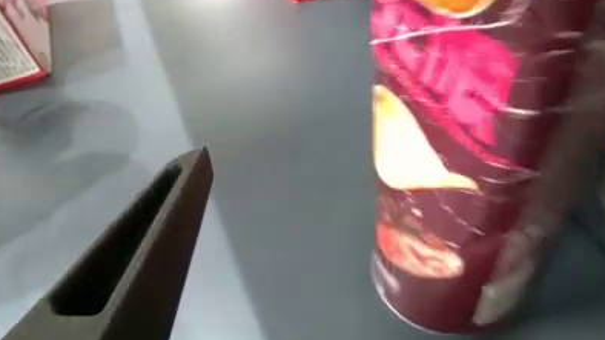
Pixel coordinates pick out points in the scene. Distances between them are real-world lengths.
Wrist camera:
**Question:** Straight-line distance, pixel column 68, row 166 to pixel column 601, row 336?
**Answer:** About 0.297 metres, straight-line.

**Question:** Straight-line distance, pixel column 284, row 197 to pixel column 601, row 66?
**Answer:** About 0.190 metres, straight-line.

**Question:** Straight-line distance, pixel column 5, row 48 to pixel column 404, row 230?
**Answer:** About 0.289 metres, straight-line.

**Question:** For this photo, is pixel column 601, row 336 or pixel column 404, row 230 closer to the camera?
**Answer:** Pixel column 404, row 230.

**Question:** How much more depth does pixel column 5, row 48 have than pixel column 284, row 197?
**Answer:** About 0.060 metres further away.

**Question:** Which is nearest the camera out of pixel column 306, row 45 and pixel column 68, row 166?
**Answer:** That's pixel column 68, row 166.

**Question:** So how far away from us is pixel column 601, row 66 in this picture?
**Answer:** That's 0.105 metres.

